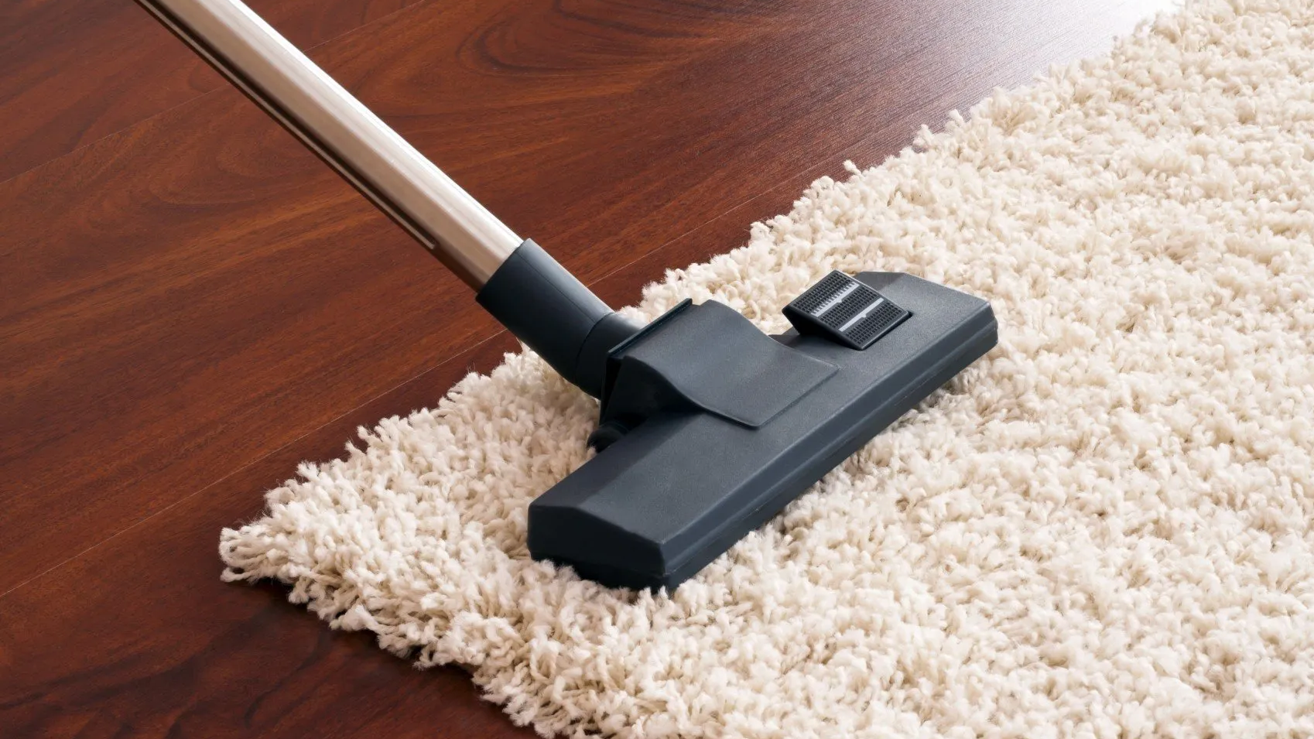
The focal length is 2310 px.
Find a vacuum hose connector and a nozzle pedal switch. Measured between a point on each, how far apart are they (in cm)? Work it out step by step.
Vacuum hose connector: pixel (555, 315), depth ≈ 115.7 cm
Nozzle pedal switch: pixel (844, 312), depth ≈ 115.4 cm
Offset across the image ≈ 14.5 cm
Depth offset = 115.7 - 115.4 = 0.3 cm
Total distance = √(offset across the image² + depth offset²) = √(14.5² + 0.3²) = 14.5 cm
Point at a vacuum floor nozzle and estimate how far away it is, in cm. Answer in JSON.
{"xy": [746, 420], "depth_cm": 109.1}
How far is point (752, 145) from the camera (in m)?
1.434
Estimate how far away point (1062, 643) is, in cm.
102.5
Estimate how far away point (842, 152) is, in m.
1.415
